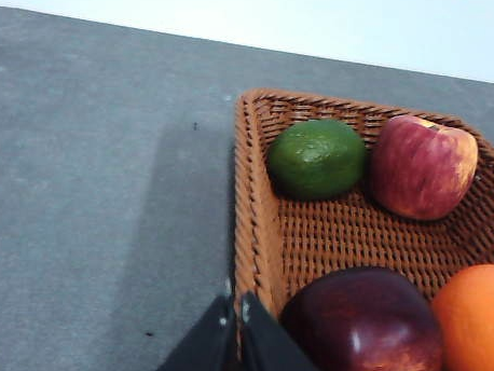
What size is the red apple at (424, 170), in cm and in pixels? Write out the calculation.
Real size ≈ 6.9 cm
Endpoints: (371, 155), (470, 183)
Size in pixels = √((470 − 371)² + (183 − 155)²) = 103 px
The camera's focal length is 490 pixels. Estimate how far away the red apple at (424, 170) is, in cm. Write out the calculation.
Distance = focal length × real size ÷ size in pixels = 490 × 6.9 ÷ 103 = 32.8 cm
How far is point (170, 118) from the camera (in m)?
0.476
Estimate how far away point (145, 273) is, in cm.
29.3
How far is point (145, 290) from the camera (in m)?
0.282
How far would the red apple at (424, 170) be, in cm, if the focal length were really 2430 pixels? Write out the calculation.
Distance = focal length × real size ÷ size in pixels = 2430 × 6.9 ÷ 103 = 162.8 cm
